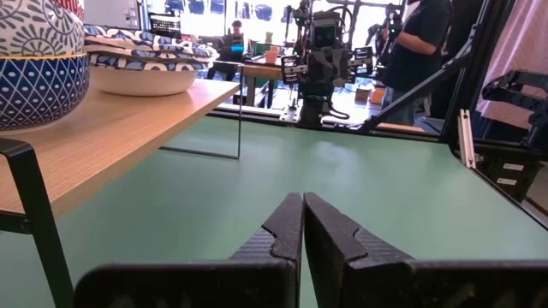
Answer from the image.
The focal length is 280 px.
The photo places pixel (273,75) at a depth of 2172 millimetres.
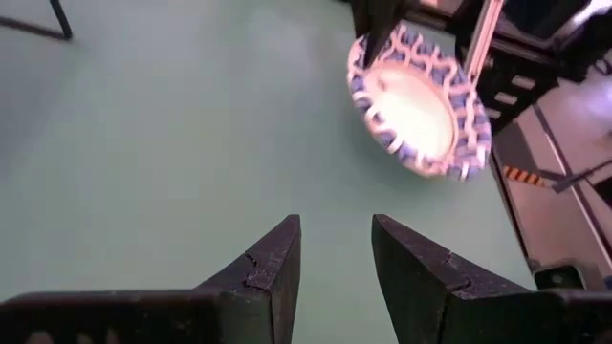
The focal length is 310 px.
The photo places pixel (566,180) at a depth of 2064 millimetres.
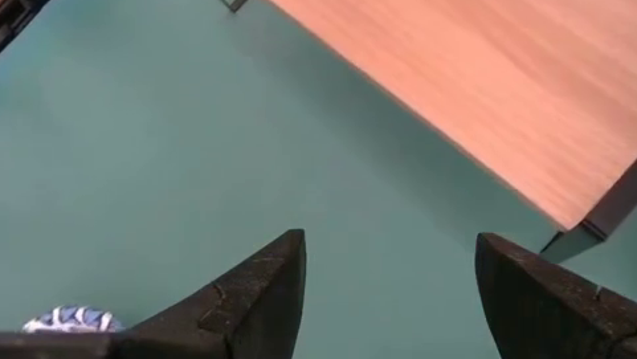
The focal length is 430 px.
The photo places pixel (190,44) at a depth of 506 millimetres.
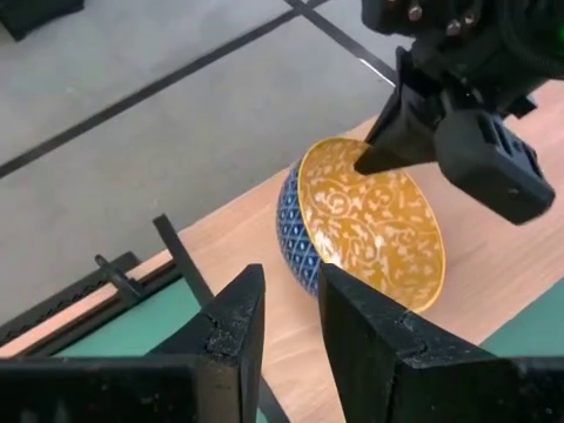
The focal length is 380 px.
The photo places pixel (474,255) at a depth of 311 millimetres.
